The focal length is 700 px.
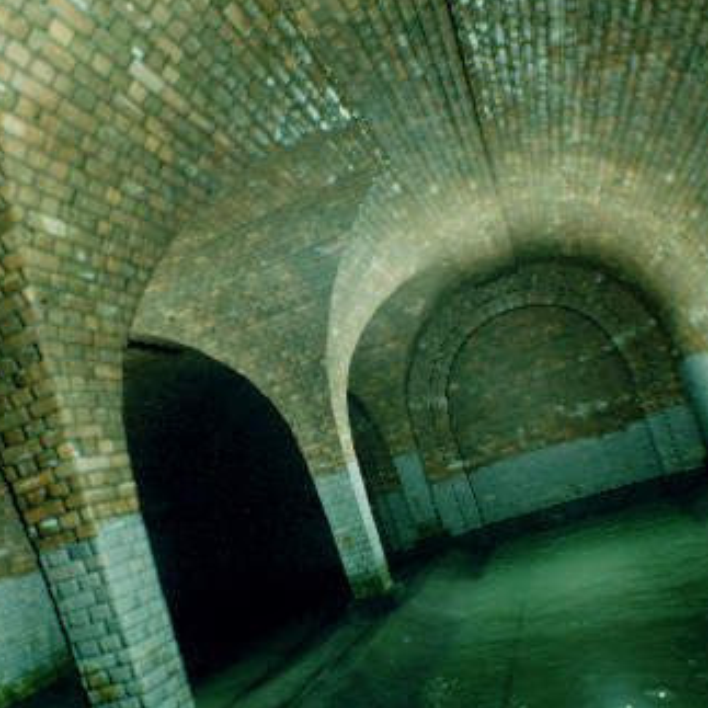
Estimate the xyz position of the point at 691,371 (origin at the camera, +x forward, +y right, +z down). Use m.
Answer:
(10.92, 5.06, 0.36)

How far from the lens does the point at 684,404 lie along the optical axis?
1199cm

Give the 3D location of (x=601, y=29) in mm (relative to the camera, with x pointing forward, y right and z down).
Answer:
(5174, 1627, -2087)

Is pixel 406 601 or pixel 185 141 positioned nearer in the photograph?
pixel 185 141

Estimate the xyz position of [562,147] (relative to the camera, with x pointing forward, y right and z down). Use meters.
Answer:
(7.42, 2.02, -1.93)

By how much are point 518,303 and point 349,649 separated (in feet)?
25.7

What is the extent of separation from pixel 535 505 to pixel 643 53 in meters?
9.11

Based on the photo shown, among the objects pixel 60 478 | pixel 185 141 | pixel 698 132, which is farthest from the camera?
pixel 698 132

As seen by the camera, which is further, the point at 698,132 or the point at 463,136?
the point at 463,136

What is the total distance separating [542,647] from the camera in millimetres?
6630

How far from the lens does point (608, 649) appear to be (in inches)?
238

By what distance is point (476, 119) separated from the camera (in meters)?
6.44

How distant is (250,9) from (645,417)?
10227mm

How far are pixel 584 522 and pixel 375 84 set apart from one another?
961 cm

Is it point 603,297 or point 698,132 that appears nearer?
point 698,132

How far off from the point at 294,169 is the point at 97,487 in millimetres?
3538

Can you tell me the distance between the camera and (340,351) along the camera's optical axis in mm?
9003

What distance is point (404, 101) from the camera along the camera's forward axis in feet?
18.7

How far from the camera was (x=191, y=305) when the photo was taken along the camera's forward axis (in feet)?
26.4

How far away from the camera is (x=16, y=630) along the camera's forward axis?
8.91m

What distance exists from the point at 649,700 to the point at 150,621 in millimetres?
3545

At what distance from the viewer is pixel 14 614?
898 cm

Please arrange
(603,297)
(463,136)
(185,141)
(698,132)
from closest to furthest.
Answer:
(185,141), (698,132), (463,136), (603,297)
